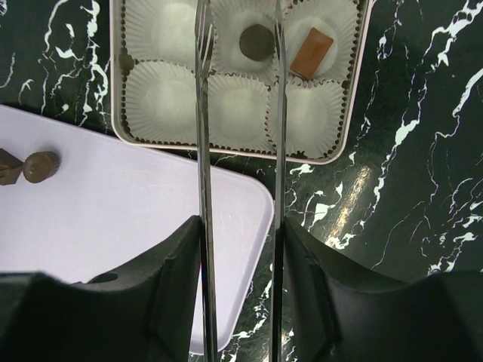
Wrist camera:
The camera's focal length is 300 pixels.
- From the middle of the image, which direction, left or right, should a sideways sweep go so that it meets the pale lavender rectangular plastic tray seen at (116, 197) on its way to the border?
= left
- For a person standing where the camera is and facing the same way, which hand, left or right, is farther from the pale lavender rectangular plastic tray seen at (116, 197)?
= right
